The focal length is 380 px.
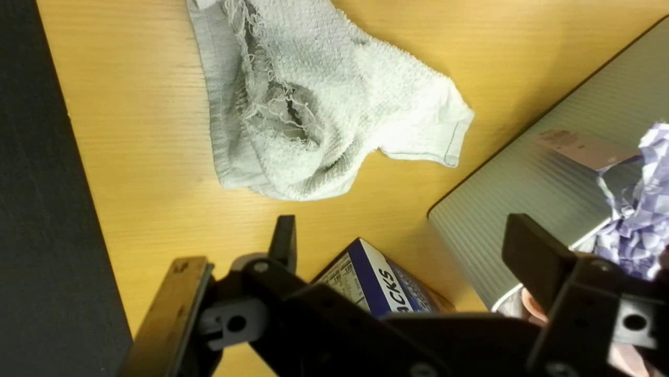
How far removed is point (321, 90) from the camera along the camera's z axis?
1.029ft

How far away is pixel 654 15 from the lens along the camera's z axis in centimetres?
42.3

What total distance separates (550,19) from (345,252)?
1.125 feet

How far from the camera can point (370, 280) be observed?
42.1 cm

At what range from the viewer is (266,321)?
116 mm

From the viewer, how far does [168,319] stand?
9.1cm

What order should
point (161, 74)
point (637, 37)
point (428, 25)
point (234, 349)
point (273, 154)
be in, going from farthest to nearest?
point (234, 349) → point (637, 37) → point (428, 25) → point (161, 74) → point (273, 154)

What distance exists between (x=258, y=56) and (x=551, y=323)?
0.943 ft

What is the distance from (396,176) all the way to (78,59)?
330mm

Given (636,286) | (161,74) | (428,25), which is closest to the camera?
(636,286)

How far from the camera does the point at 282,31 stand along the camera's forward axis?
305mm

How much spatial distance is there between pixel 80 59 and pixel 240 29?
143 mm

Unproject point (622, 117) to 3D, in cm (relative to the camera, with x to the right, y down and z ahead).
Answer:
(28.1, -7.0, 37.4)

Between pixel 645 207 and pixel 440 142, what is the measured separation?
0.616 feet

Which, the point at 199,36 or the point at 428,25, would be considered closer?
the point at 199,36

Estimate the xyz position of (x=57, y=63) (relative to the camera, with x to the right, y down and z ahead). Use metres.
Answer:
(-0.232, -0.106, 0.322)

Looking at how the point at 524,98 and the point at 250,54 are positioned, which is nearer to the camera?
the point at 250,54

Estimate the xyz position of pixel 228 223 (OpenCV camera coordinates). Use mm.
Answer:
(-120, 39, 435)

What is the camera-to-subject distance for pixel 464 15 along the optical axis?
0.38m

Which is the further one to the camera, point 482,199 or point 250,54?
point 482,199

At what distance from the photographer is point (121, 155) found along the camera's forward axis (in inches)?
14.59

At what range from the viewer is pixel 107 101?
344 millimetres

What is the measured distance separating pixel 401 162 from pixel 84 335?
1.51m
